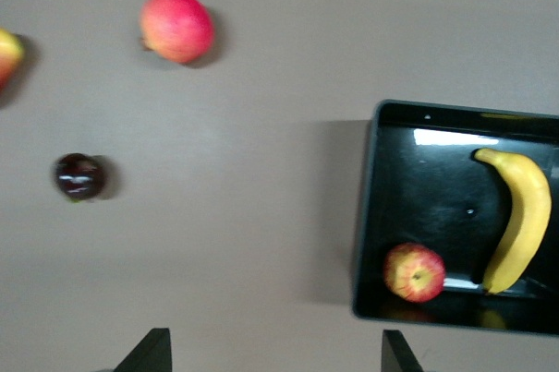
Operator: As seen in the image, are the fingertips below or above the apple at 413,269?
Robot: below
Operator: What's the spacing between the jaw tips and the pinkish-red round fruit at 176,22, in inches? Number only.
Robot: 14.7
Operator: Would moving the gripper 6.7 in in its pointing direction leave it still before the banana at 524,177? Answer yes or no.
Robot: yes
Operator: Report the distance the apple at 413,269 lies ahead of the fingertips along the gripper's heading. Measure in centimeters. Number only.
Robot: 26.4
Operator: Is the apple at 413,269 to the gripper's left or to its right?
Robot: right
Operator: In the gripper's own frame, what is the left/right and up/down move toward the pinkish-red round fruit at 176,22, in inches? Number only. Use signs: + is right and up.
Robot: [-4.9, 9.9]
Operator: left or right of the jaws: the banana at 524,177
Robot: right
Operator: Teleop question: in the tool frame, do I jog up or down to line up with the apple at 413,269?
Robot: down
